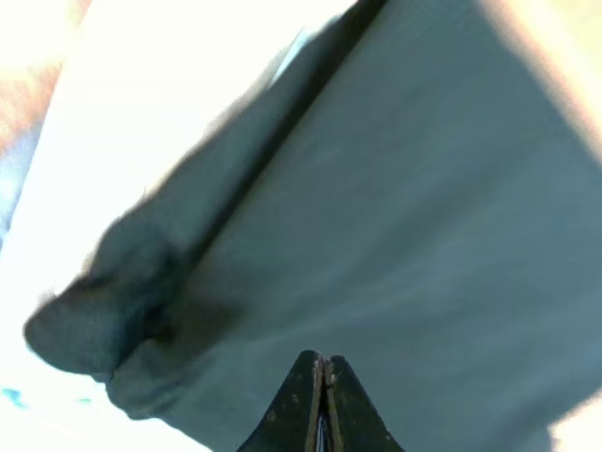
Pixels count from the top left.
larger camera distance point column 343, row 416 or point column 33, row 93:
Point column 33, row 93
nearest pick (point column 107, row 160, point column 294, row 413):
Point column 294, row 413
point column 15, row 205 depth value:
192 millimetres
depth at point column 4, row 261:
190 millimetres
